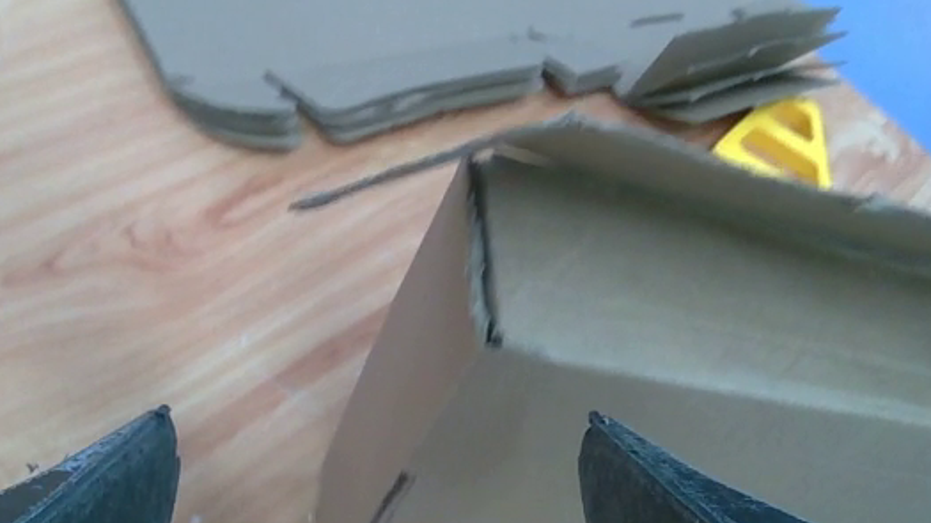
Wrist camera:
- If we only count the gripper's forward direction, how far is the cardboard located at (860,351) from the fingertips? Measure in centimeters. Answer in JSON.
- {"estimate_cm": 3.5}
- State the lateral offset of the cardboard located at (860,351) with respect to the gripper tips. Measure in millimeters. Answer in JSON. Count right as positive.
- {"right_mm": 118}
